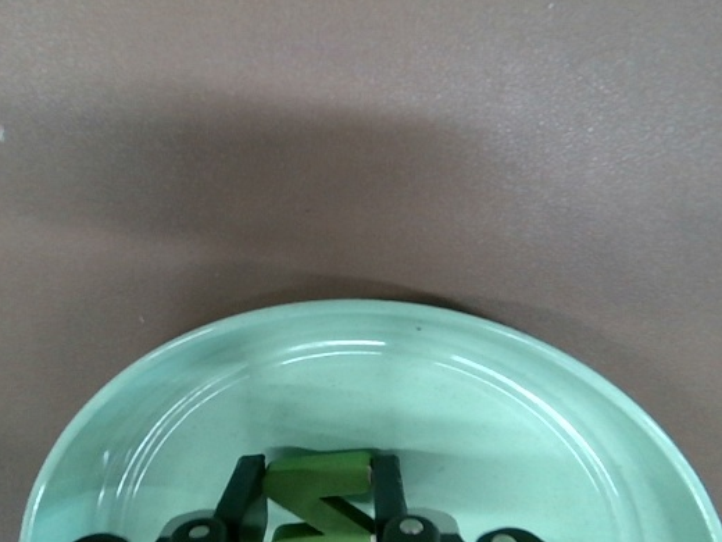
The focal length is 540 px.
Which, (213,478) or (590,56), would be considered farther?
(213,478)

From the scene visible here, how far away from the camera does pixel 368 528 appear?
0.478 ft

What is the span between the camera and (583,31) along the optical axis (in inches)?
5.22

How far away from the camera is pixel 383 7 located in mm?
134

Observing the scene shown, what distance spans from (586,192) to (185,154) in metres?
0.107

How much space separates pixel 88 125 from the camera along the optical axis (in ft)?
0.475

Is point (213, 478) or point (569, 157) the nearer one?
point (569, 157)

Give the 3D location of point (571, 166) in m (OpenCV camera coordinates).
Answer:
(0.054, -0.027, 0.139)

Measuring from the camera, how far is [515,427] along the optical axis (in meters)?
0.150

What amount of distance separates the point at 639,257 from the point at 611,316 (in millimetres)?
17

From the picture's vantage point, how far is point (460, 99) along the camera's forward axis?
0.138 metres

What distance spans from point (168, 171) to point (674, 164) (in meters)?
0.132

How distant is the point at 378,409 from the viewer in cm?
15.2

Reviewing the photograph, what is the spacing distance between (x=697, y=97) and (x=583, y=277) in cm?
5.1

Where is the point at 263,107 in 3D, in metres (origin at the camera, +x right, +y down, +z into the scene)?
(-0.026, -0.042, 0.141)

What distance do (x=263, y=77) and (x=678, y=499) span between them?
15.1 cm

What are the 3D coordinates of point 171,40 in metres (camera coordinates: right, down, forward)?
(-0.049, -0.059, 0.139)

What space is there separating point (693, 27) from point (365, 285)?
10.2cm

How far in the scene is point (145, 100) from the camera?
142mm

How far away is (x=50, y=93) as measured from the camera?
0.144 meters

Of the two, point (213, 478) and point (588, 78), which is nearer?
point (588, 78)
